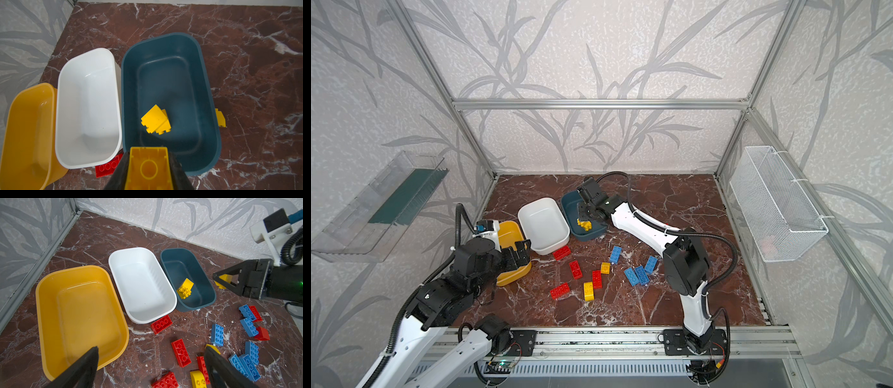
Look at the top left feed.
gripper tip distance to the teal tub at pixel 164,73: 21.2 centimeters
